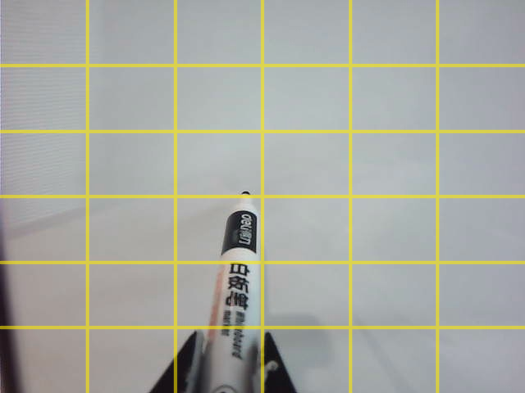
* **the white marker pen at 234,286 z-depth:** 11.6 cm
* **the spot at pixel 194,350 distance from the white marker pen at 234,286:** 2.6 cm
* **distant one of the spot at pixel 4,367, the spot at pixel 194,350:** The spot at pixel 4,367
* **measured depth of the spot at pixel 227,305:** 10.8 cm
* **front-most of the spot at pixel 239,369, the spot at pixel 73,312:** The spot at pixel 239,369
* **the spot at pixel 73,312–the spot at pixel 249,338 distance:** 39.3 cm
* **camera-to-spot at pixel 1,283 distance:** 49.1 cm
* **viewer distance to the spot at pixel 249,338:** 10.0 cm
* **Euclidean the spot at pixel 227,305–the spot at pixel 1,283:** 51.7 cm
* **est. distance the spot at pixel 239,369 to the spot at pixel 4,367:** 52.2 cm
